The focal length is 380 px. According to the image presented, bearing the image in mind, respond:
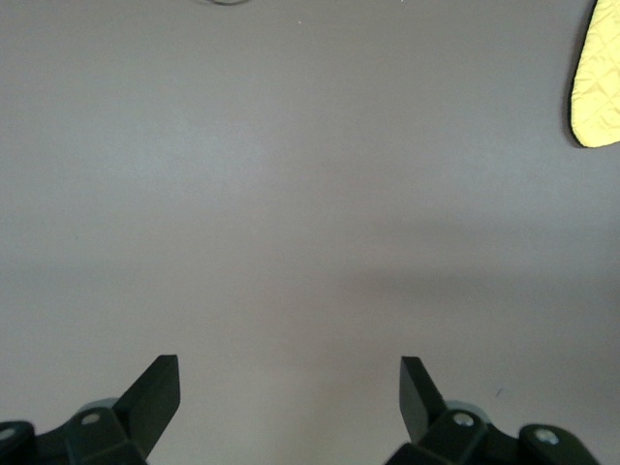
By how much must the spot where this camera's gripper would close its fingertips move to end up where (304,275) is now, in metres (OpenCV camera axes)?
(-0.003, 0.001, 0.444)

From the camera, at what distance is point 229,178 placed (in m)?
0.59

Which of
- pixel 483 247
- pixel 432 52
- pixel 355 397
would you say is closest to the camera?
pixel 432 52

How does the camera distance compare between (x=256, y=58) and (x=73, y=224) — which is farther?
(x=73, y=224)

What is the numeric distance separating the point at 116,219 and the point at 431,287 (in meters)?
0.52

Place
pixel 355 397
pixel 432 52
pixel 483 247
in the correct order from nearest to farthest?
pixel 432 52 < pixel 483 247 < pixel 355 397

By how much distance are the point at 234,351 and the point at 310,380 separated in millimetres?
137

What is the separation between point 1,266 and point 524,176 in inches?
33.70

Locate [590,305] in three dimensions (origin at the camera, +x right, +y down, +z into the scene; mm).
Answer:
(456, 113, 611)

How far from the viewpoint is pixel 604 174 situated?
581mm

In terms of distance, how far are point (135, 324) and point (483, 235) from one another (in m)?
0.59

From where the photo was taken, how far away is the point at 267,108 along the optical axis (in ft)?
1.88

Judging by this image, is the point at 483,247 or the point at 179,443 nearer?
the point at 483,247

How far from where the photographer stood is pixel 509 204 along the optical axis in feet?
1.93

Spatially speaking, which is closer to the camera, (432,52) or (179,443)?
(432,52)

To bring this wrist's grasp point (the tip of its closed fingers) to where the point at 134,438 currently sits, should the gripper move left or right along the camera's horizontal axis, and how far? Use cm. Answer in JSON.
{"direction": "left", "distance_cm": 4.6}

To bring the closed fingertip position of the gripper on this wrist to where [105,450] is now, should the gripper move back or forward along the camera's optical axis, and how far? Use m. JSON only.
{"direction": "back", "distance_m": 0.076}

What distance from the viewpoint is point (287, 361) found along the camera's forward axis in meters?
0.63

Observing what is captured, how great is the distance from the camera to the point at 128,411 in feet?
0.38

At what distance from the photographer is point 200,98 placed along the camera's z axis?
0.57m

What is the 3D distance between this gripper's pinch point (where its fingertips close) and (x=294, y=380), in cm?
50.4

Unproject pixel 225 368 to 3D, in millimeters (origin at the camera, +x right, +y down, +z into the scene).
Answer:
(-148, 223, 633)

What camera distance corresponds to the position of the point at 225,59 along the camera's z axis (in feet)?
1.85

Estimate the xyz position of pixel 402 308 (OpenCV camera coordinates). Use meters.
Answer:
(0.146, 0.118, 0.614)

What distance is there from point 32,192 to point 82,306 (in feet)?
0.66

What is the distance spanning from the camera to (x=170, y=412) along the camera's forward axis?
0.470ft

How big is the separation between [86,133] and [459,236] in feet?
2.00
